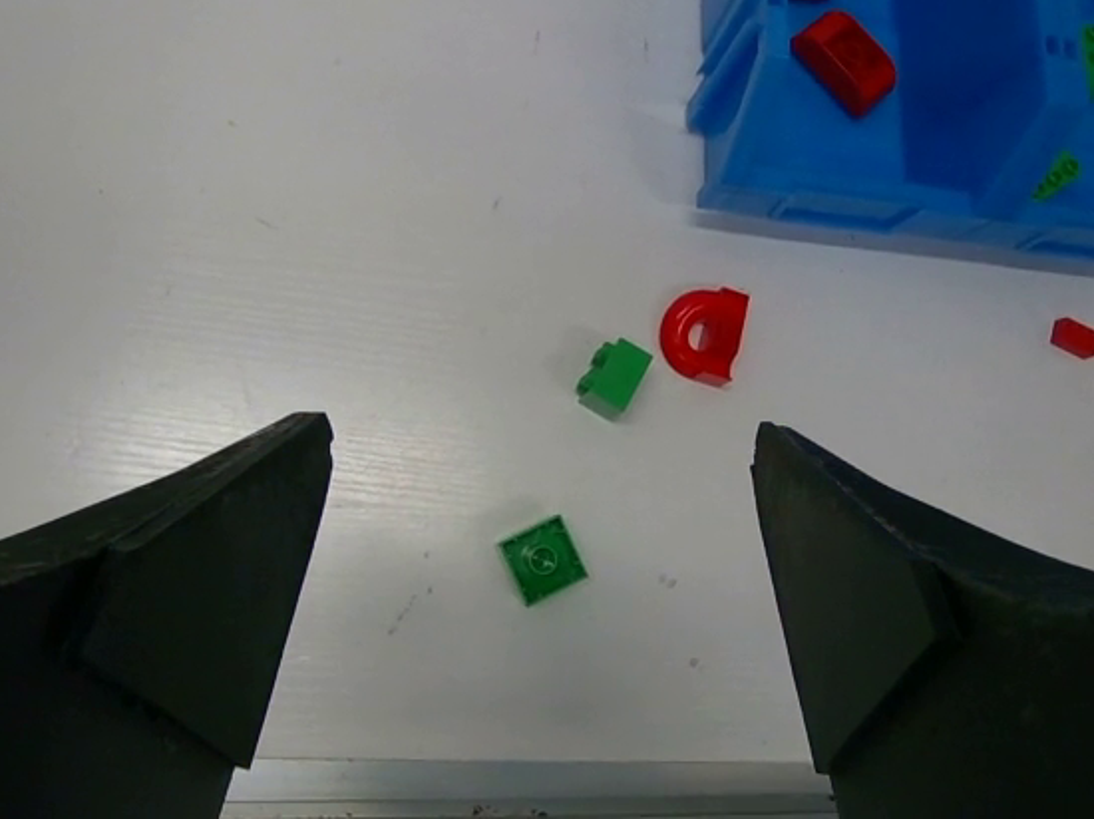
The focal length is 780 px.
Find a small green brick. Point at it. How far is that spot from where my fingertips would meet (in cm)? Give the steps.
Where the fingertips would meet: pixel (537, 436), depth: about 14.9 cm
Small green brick: pixel (540, 555), depth: about 36.1 cm
Forward = object depth - fingertip depth = 36.1 - 14.9 = 21.2 cm
Right of the fingertips: about -0.7 cm
Down from the fingertips: about 7.9 cm
Distance = sqrt(forward^2 + right^2 + down^2) = sqrt(21.2^2 + (-0.7)^2 + 7.9^2) = 22.6 cm
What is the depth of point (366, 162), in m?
0.404
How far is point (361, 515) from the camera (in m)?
0.364
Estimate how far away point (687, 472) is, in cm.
39.9
